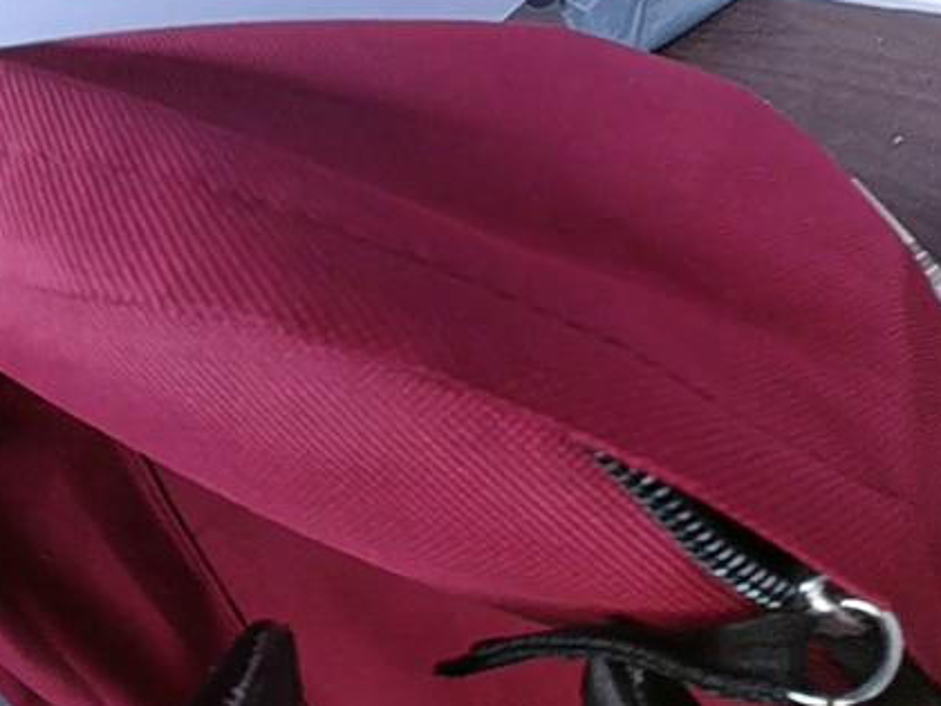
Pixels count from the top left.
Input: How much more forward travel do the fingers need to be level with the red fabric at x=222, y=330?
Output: 1.2 centimetres.
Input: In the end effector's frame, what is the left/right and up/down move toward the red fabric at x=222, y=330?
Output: 2.5 centimetres to the left, 4.4 centimetres up.
